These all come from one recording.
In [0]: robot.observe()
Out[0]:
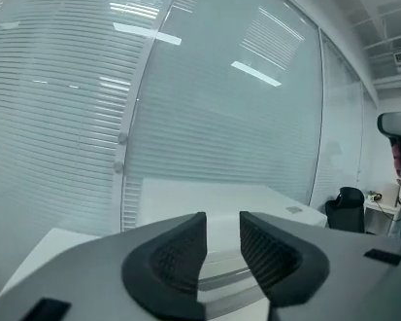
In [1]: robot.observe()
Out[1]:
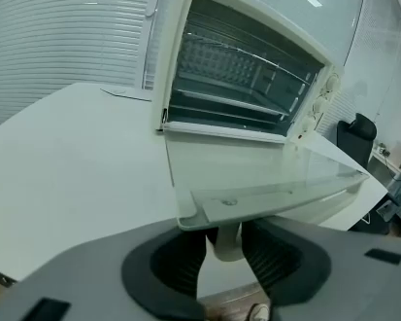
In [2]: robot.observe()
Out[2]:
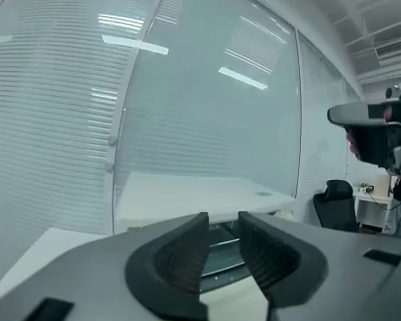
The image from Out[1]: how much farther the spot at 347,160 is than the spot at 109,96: 3.1 inches
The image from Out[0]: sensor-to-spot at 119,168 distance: 18.5 inches
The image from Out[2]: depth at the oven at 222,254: 15.5 inches
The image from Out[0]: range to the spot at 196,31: 18.8 inches
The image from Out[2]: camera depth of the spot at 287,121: 32.0 inches
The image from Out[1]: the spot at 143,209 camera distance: 6.7 inches
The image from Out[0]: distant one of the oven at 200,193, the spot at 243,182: The spot at 243,182
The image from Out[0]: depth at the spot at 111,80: 16.8 inches
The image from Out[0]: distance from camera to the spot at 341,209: 33.1 inches
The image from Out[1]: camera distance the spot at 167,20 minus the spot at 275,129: -9.3 inches
